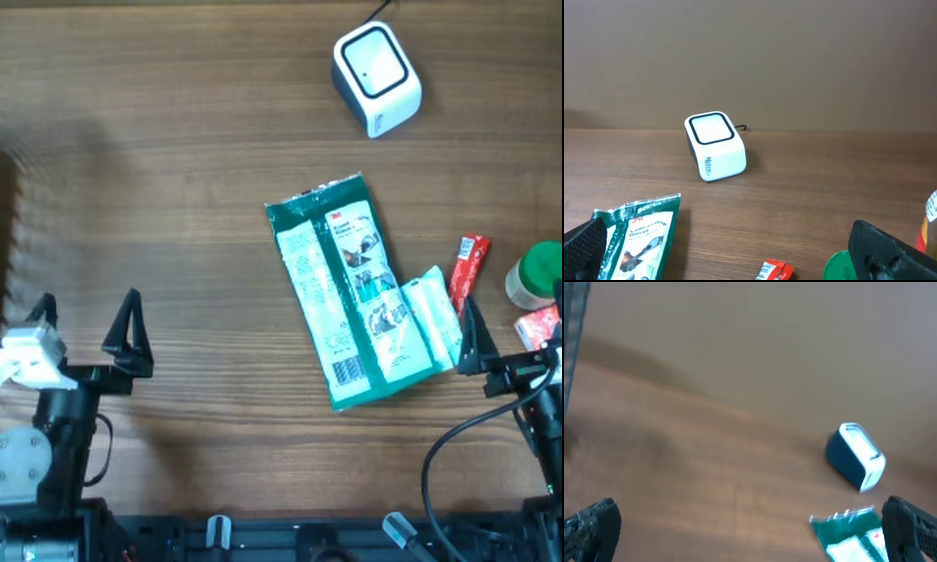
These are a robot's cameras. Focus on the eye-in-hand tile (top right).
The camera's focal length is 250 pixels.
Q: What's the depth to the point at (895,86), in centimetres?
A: It's 56.6 cm away.
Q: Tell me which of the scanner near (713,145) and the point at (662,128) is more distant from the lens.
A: Probably the point at (662,128).
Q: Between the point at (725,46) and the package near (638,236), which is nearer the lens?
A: Should be the package near (638,236).
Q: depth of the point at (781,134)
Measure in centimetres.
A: 61.5 cm.
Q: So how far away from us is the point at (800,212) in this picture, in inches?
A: Depth: 14.8 in.
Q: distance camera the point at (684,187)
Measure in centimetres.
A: I'd say 43.4 cm.
